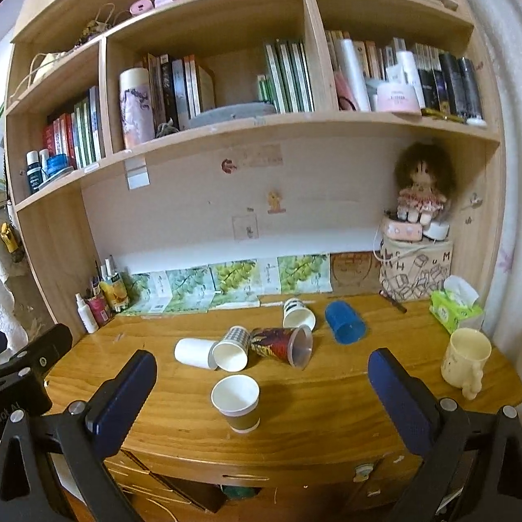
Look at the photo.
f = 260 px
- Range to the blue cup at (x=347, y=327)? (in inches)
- 20.7 in
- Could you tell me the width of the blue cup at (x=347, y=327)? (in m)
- 0.066 m
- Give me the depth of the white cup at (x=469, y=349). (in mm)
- 369 mm
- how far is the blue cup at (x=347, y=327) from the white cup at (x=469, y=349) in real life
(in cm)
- 27.8 cm
